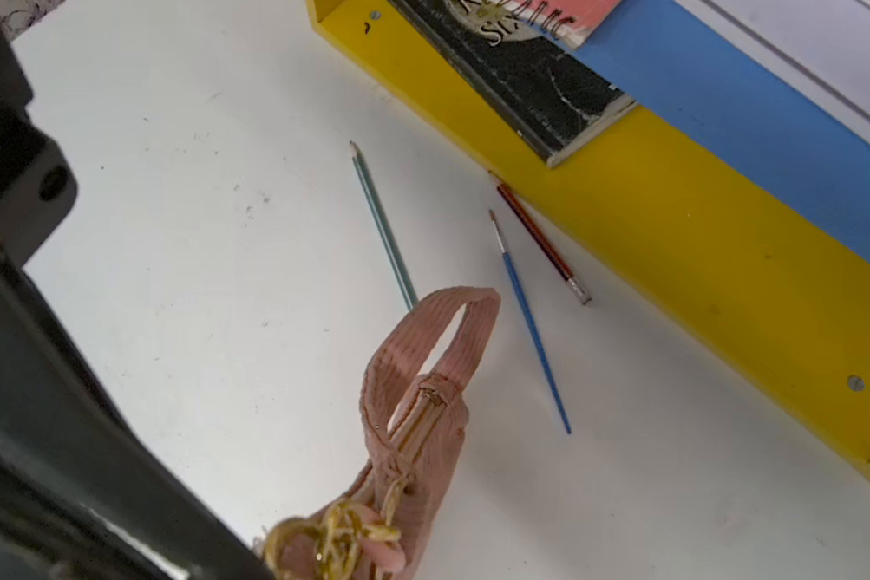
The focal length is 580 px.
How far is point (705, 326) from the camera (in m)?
0.380
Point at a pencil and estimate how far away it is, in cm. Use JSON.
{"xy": [572, 281], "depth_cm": 40.5}
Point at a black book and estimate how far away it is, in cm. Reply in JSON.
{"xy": [554, 101], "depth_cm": 41.8}
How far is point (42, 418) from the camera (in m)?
0.066
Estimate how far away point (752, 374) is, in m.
0.370
